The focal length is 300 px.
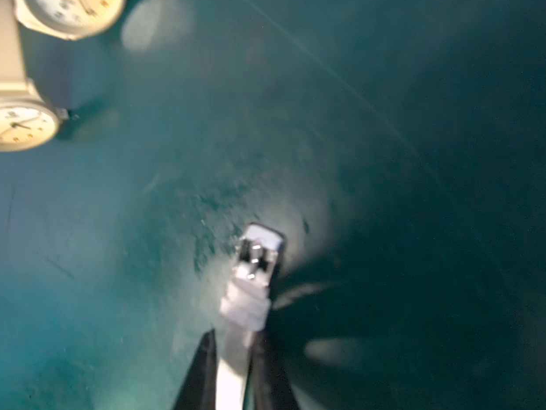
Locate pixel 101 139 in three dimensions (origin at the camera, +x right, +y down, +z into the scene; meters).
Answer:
(-0.072, -0.026, 0.113)

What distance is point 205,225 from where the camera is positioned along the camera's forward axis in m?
0.100

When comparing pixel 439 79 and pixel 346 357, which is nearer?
pixel 439 79

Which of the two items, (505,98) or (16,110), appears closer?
(505,98)

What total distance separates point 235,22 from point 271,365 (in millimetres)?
92

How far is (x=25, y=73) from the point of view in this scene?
3.67 inches

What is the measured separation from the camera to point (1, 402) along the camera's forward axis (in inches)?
8.15

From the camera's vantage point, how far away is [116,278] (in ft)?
0.409

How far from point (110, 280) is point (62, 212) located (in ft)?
0.138

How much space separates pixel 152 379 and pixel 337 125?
4.86 inches

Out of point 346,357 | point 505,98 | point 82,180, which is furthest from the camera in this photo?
point 82,180

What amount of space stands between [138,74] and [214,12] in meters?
0.036

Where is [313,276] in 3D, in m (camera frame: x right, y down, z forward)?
(0.011, 0.019, 0.089)

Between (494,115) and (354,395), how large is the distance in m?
0.074

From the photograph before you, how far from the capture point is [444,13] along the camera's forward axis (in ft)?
0.218

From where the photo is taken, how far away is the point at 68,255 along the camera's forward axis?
13.7 cm

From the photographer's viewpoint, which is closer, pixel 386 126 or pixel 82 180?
pixel 386 126

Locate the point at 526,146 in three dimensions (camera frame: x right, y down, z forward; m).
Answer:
(0.049, -0.011, 0.067)

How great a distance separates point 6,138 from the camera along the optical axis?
0.103 metres

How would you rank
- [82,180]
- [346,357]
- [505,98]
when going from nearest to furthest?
[505,98], [346,357], [82,180]

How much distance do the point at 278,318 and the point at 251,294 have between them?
1.1 cm

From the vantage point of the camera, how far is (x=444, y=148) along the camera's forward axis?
7.1 centimetres

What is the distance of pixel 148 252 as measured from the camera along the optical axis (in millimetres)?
114
